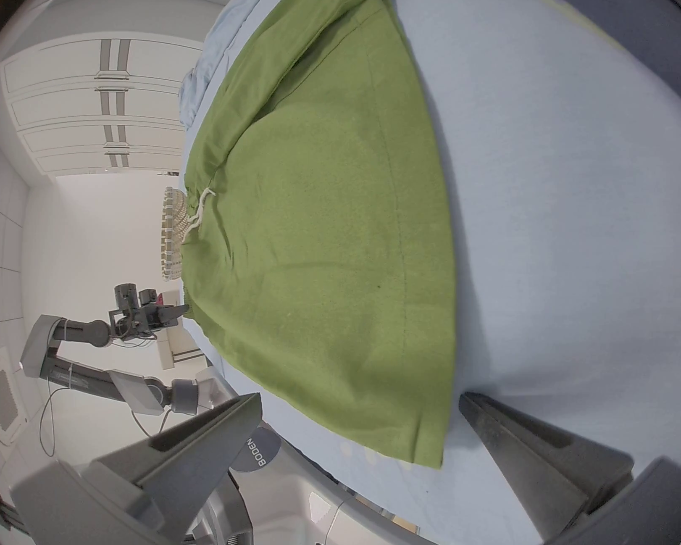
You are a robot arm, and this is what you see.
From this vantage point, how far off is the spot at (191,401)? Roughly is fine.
Maybe 40 cm.
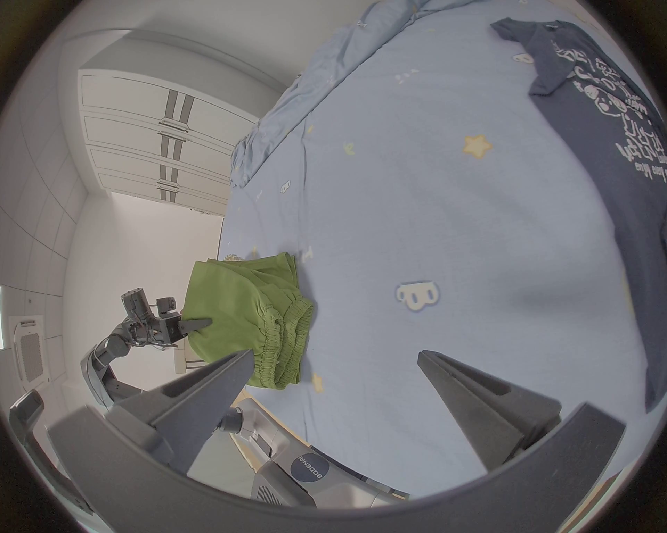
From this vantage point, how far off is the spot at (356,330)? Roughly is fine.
Maybe 25 cm.
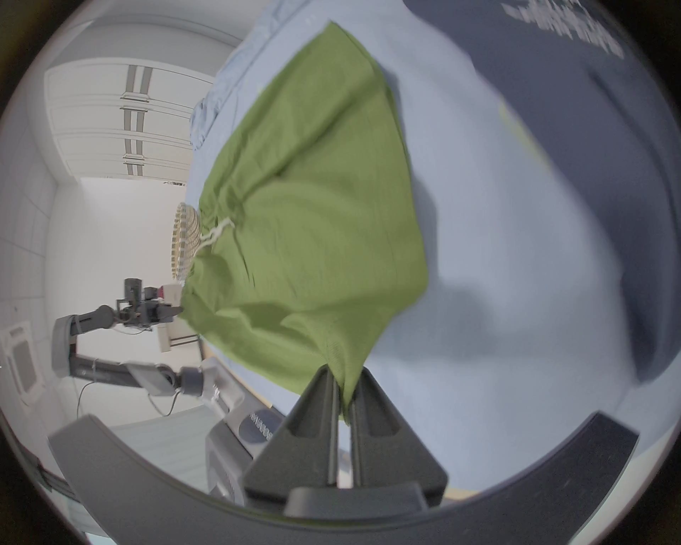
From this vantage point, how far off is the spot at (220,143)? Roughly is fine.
Maybe 40 cm.
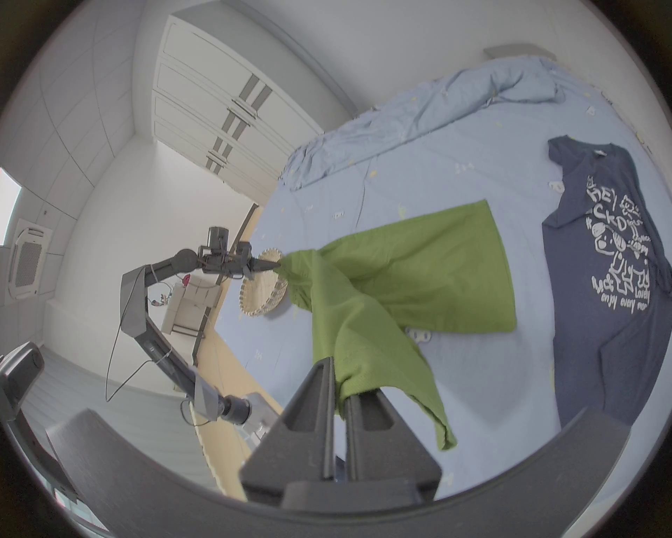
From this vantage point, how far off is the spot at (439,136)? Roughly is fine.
Maybe 46 cm.
